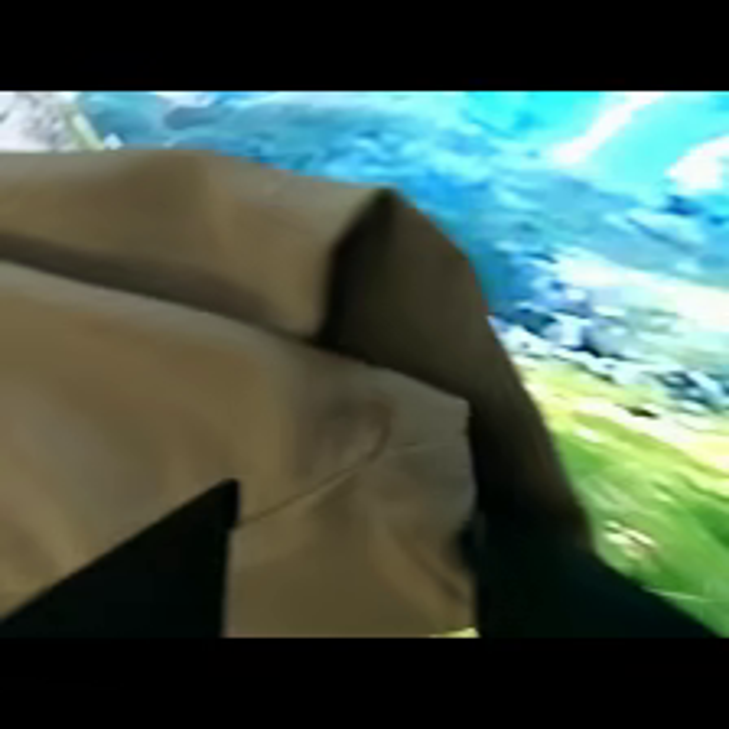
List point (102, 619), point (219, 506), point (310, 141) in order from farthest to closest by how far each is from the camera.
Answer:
point (310, 141)
point (219, 506)
point (102, 619)

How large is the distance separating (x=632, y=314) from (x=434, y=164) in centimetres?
6.3

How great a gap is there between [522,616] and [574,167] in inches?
4.35

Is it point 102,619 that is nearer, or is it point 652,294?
point 102,619

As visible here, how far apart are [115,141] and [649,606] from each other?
7.98 inches

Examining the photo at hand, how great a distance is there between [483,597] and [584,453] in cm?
6.9

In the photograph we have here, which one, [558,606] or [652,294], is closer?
[558,606]

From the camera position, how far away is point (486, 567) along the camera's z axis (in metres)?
0.14

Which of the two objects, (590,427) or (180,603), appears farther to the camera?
(590,427)

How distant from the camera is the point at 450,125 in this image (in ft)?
0.62

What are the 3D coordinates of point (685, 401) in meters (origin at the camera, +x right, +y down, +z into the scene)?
(0.091, -0.001, 0.186)

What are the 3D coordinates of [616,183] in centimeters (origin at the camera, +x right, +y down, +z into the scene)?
(7.1, -5.2, 17.8)

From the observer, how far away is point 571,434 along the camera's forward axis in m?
0.20

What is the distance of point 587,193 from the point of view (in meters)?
0.18

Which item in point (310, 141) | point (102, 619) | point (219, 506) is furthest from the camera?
point (310, 141)

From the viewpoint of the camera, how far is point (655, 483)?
0.640 ft

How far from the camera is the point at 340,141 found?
0.670ft

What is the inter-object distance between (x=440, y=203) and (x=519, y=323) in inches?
1.49

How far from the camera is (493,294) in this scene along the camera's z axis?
0.20 metres

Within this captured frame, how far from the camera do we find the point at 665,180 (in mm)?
173

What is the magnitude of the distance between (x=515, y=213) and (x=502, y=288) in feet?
0.06

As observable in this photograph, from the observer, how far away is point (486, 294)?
0.20 metres

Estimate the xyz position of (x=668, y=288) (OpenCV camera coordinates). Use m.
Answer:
(0.084, -0.028, 0.179)
